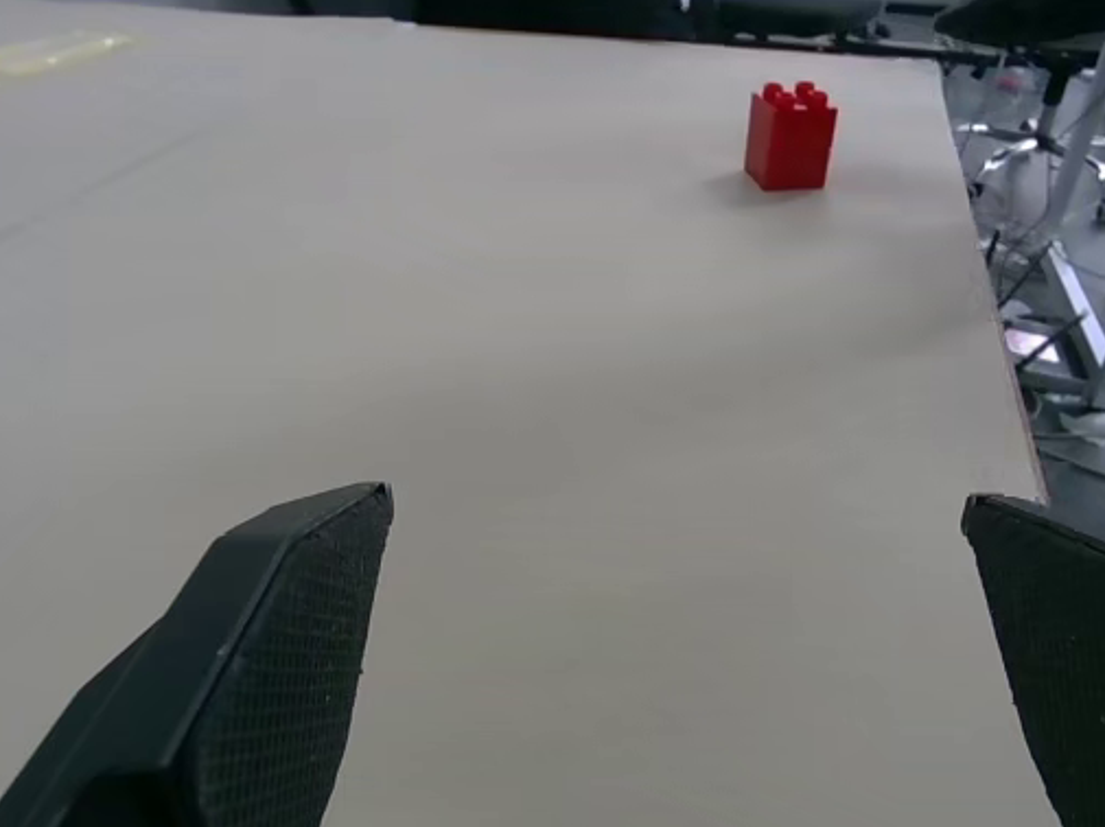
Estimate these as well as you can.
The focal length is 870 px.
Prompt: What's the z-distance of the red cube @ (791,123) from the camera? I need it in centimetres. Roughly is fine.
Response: 42 cm.

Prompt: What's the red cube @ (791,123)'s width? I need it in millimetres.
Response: 41 mm or so.

